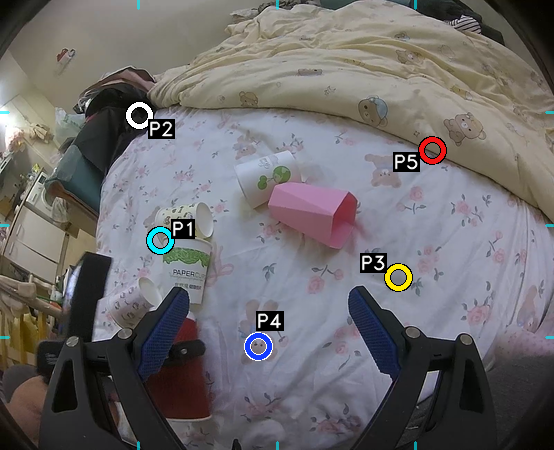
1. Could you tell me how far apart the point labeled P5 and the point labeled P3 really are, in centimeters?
Approximately 19.9 cm.
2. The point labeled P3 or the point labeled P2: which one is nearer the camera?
The closer one is the point labeled P3.
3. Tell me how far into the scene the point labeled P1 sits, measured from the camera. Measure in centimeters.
Roughly 28.8 cm from the viewpoint.
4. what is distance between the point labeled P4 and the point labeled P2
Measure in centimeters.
Best guess: 116.7 cm.
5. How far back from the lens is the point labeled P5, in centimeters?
Approximately 22.7 cm.
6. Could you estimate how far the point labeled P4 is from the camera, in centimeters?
It's 21.3 cm away.
